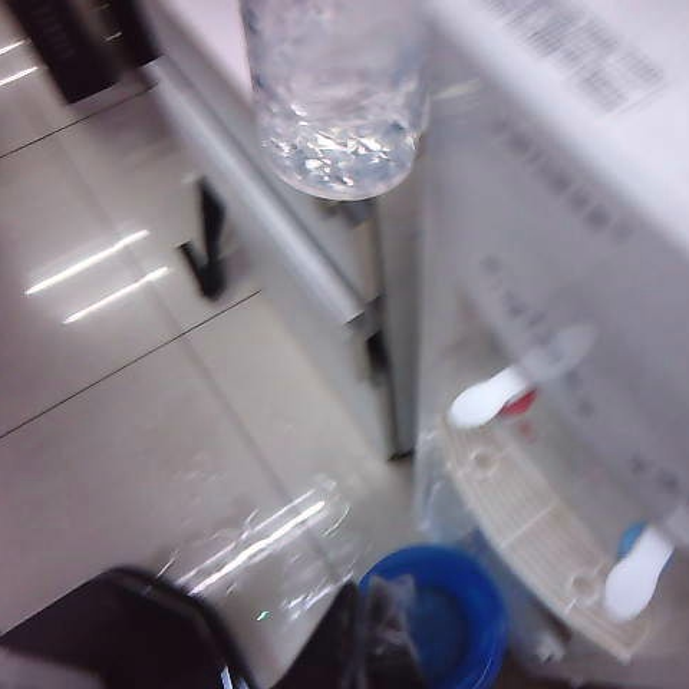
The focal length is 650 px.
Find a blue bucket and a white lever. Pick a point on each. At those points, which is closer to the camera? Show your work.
Blue bucket: pixel (457, 617), depth ≈ 94.4 cm
White lever: pixel (632, 580), depth ≈ 29.6 cm
Comparison: 29.6 < 94.4
Closer: white lever
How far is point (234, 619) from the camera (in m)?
1.024
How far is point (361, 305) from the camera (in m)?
0.630
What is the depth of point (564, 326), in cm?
27.0
